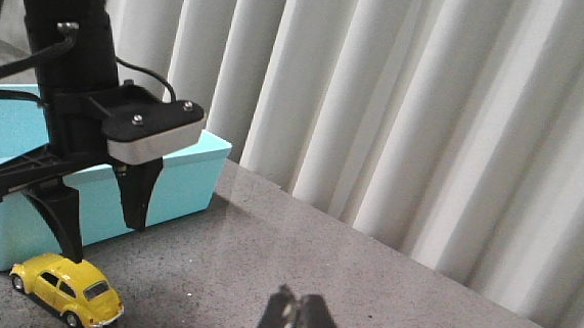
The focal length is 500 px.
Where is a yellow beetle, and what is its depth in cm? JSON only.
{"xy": [74, 288], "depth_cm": 43.9}
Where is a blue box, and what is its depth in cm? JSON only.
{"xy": [7, 232], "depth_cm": 46.3}
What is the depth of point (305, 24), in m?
0.774
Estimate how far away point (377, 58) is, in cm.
74.7
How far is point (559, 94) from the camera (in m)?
0.659
